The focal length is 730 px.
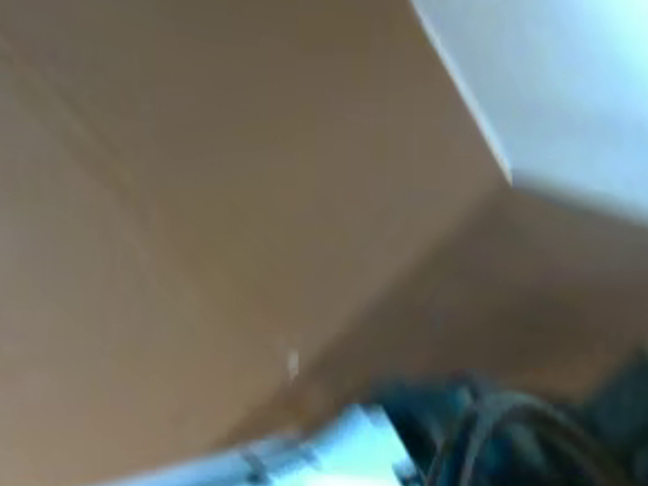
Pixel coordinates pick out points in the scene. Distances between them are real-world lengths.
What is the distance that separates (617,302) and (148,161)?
540 millimetres

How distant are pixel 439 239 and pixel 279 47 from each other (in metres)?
0.337

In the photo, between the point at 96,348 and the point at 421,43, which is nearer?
the point at 96,348

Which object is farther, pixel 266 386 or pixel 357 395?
pixel 266 386

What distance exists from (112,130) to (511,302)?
1.584 feet

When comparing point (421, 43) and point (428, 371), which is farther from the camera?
point (421, 43)

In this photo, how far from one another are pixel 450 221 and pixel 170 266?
15.46 inches

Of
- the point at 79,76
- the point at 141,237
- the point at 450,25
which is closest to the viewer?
the point at 79,76

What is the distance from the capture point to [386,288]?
100.8cm

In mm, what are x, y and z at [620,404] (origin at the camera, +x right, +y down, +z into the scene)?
(129, 70, 297)

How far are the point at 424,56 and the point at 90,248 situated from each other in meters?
0.473

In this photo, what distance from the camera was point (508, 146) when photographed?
3.337 feet

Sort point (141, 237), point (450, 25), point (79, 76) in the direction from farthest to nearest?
point (450, 25) → point (141, 237) → point (79, 76)

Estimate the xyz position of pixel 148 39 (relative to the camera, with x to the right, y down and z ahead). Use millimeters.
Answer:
(-181, -214, 822)

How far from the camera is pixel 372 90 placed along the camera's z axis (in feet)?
3.079

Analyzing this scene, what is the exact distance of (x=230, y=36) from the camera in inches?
33.62

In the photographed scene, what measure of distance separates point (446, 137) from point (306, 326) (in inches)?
12.70

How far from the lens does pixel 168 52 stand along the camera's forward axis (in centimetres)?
83.3

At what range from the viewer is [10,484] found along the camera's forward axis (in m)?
0.884

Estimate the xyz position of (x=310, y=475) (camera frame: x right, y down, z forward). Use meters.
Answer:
(-0.005, 0.089, 0.274)

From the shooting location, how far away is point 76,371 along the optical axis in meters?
0.881

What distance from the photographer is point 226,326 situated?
941 mm

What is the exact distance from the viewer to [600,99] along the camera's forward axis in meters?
0.763
